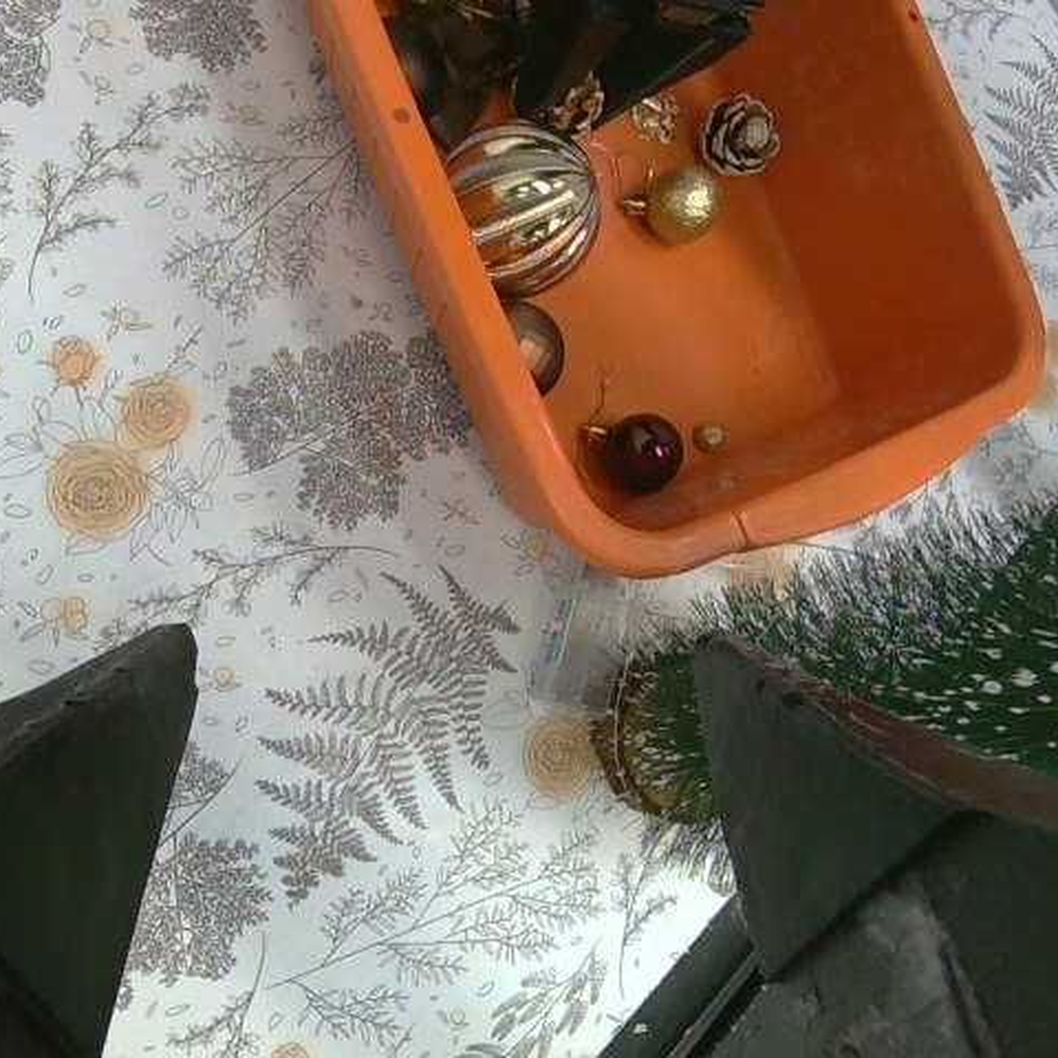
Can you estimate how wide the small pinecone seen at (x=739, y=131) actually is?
About 4.0 cm
